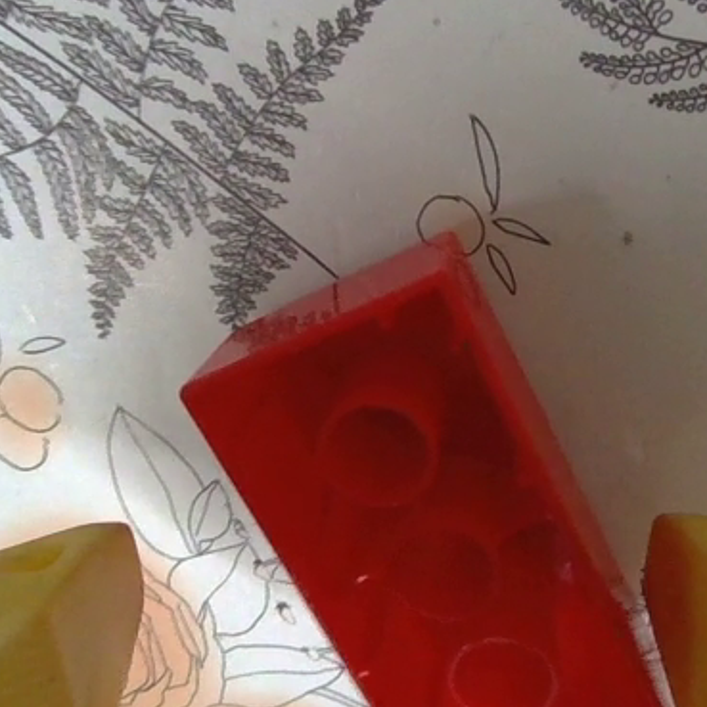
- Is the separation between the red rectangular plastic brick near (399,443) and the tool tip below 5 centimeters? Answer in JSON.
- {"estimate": true}
